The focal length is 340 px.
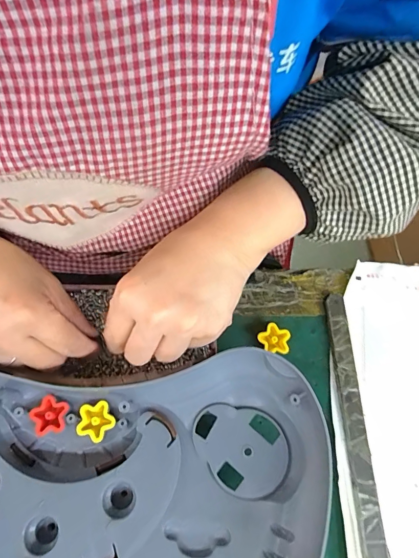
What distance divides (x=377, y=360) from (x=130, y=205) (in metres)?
0.272

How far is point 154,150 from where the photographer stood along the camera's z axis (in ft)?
0.511

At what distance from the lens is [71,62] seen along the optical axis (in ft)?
0.410

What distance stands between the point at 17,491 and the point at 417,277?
0.355m

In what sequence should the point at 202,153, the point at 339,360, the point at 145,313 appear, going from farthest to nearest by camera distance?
1. the point at 339,360
2. the point at 145,313
3. the point at 202,153

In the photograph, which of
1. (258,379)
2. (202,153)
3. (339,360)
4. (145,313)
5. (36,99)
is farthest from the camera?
(339,360)

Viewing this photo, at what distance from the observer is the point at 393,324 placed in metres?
0.326

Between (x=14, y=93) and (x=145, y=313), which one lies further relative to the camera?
(x=145, y=313)

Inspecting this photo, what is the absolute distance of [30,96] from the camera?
0.442 ft

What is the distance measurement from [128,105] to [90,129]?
0.020 meters

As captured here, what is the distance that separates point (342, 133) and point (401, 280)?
0.173m

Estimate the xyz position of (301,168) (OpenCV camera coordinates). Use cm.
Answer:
(5.7, -6.9, 21.8)

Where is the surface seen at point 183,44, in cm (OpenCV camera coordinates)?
(-1.0, -8.7, 12.8)

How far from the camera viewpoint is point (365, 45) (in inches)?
8.18

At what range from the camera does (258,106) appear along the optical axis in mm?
152

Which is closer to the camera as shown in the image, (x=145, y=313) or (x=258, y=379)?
(x=145, y=313)

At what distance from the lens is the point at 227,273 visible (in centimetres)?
22.2

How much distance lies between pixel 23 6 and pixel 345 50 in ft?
0.602

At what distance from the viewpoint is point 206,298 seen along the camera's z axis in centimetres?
20.9

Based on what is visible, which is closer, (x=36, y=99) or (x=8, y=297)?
(x=36, y=99)

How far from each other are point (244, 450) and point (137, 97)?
0.712 feet

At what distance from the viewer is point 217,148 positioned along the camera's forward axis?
167 millimetres

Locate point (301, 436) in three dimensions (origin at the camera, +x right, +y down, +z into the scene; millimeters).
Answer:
(60, 102, 225)
